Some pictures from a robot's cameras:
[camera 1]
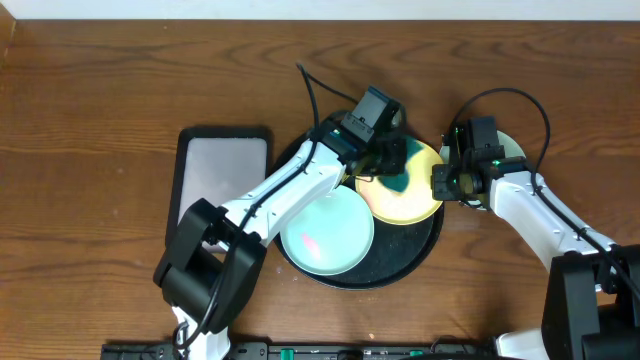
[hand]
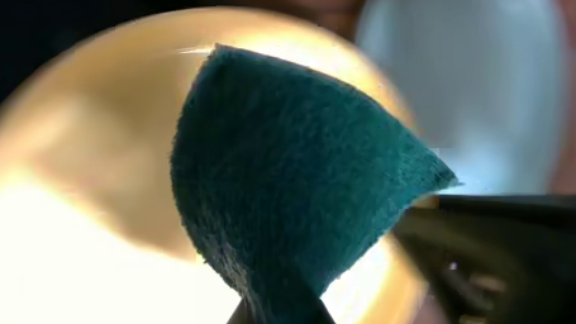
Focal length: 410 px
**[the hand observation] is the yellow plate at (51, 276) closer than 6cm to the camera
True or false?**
false

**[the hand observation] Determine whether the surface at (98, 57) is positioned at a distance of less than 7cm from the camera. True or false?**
false

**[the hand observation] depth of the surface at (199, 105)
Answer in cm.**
9.1

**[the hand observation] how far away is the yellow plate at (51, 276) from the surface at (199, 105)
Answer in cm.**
11.2

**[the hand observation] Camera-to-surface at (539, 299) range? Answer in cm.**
12.9

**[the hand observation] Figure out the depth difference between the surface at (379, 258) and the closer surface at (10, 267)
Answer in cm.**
8.0

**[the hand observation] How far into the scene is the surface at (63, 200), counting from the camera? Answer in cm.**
15.6

